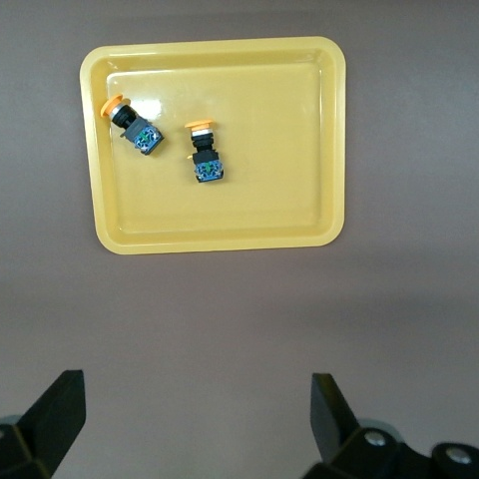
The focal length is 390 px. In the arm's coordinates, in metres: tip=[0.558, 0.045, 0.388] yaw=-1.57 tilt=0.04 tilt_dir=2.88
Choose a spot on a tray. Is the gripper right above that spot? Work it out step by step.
Tray: pixel (271, 92)
Spot straight below the gripper: (219, 242)
Offset right in the image ≈ 0.071 m
Offset up in the image ≈ 0.198 m
Image right, in the arm's axes = (cos(yaw), sin(yaw)) = (cos(-1.57), sin(-1.57)) = (0.001, -1.000)
Image up, in the arm's axes = (-sin(yaw), cos(yaw)) = (1.000, 0.001)
Move = offset right × image right + offset up × image up = 0.071 × (0.001, -1.000) + 0.198 × (1.000, 0.001) = (0.198, -0.071) m
Goal = tip + move = (0.558, 0.045) + (0.198, -0.071) = (0.756, -0.026) m
Distance to move = √(0.198² + (-0.071)²) = 0.210 m
Lined up (within 0.02 m)? 0.210 ≥ 0.02, so no
